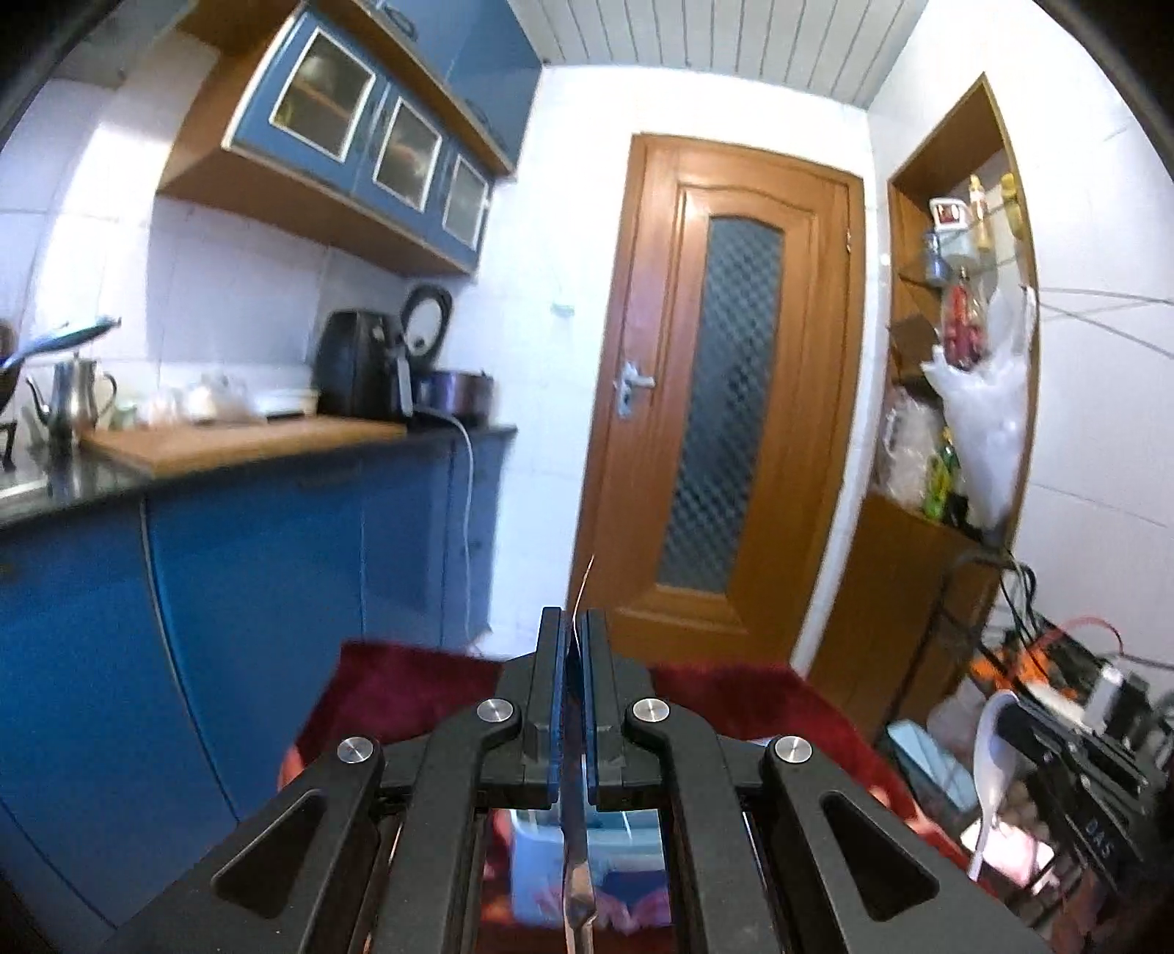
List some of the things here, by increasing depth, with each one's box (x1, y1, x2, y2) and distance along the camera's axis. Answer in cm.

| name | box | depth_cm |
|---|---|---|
| wooden door | [149, 455, 365, 818] | 56.3 |
| green bottle | [923, 427, 958, 522] | 87.6 |
| black air fryer | [312, 310, 393, 420] | 97.2 |
| white plastic bag | [876, 388, 942, 511] | 101.8 |
| wooden door | [570, 136, 864, 660] | 136.4 |

